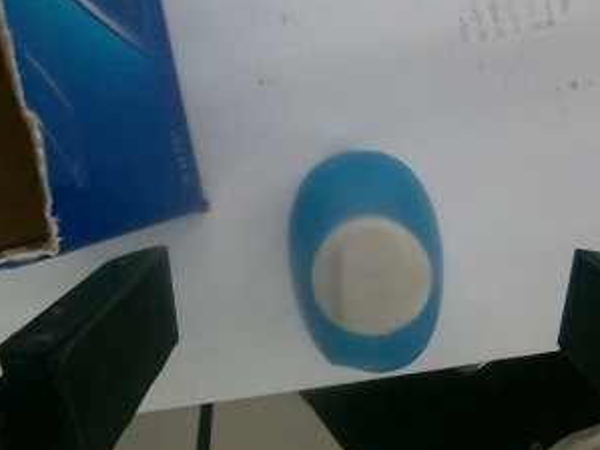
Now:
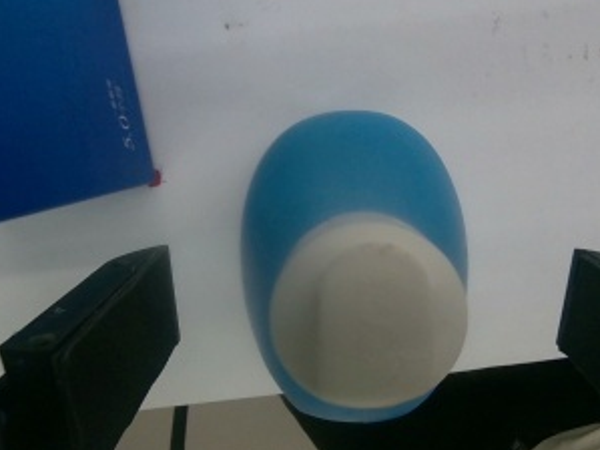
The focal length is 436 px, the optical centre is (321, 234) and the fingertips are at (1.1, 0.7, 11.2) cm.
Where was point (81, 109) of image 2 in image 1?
[153, 152]
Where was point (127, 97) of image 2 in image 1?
[184, 142]
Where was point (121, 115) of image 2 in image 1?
[181, 157]
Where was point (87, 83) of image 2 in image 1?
[154, 133]
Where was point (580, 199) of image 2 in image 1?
[564, 213]
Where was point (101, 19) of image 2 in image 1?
[164, 83]
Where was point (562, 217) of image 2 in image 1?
[549, 229]
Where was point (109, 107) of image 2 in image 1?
[172, 151]
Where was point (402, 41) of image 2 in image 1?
[400, 86]
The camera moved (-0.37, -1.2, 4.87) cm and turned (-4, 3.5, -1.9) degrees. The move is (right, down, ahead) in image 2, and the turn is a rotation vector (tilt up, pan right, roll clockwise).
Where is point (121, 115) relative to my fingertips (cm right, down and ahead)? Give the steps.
Same point in image 1: (181, 157)
Lens distortion: small
Without the rotation = (181, 157) rotated by (4, -3.5, 1.9) degrees = (152, 118)
Shift in x = 152 − 121 = 31 px
Pixels from centre = 152 − 321 = -169 px
Depth = (focal length × move right − pixels from centre × move ahead) ÷ shift = (436 × (-0.37) − (-169) × 4.87) ÷ 31 = (-161.32 − (-823.03)) ÷ 31 = 661.71 ÷ 31 = 21.3 cm
Right of the camera = (x − centre x) × depth ÷ focal length = (121 − 321) × 21.3 ÷ 436 = -9.8 cm
Down from the camera = (y − centre y) × depth ÷ focal length = (115 − 234) × 21.3 ÷ 436 = -5.8 cm
Offset = (right, down, depth) − fingertips = (-9.8, -5.8, 21.3) − (1.1, 0.7, 11.2) = (-10.9, -6.5, 10.1) cm
Would closing now pinch that exact spot? no
